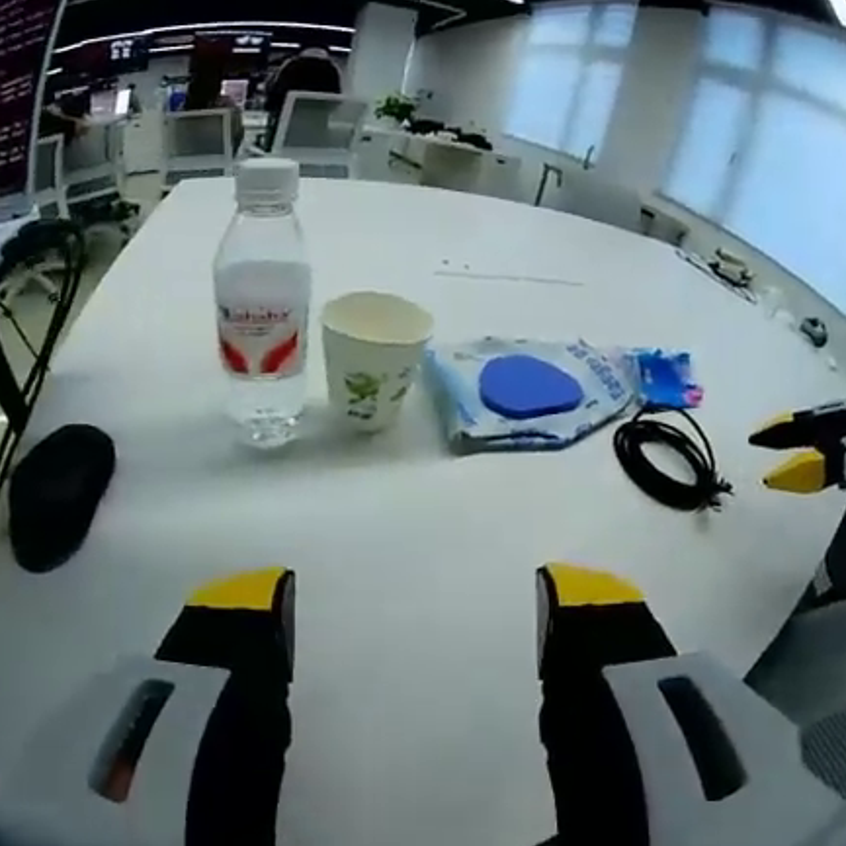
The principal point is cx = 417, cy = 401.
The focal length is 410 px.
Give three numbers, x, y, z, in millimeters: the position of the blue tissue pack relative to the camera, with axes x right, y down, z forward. 311, -19, 442
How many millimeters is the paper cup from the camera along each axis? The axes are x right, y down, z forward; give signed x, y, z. -25, -18, 246
